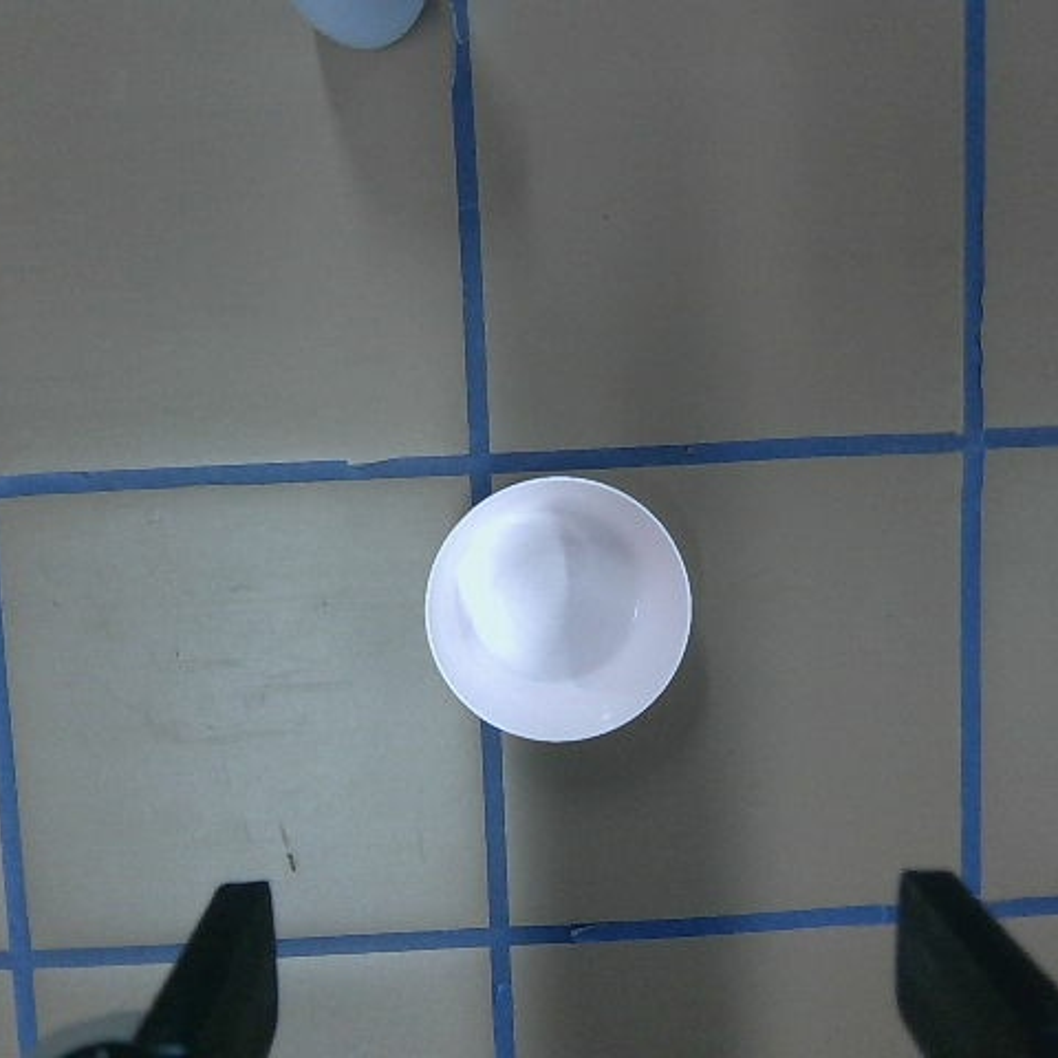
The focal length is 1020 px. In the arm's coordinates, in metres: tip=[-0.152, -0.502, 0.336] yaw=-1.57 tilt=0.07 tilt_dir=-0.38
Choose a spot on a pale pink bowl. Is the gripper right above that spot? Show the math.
Pale pink bowl: at (558, 609)
Where the gripper would land: (513, 618)
Gap right in the image ≈ 0.023 m
Gap up in the image ≈ 0.004 m
Image right, in the arm's axes = (cos(yaw), sin(yaw)) = (cos(-1.57), sin(-1.57)) = (0.001, -1.000)
Image up, in the arm's axes = (-sin(yaw), cos(yaw)) = (1.000, 0.001)
Move = gap right × image right + gap up × image up = 0.023 × (0.001, -1.000) + 0.004 × (1.000, 0.001) = (0.004, -0.023) m
New position = tip + move = (-0.152, -0.502) + (0.004, -0.023) = (-0.148, -0.525) m
Distance to move = √(0.004² + (-0.023)²) = 0.023 m
Lined up (within 0.02 m)? 0.023 ≥ 0.02, so no
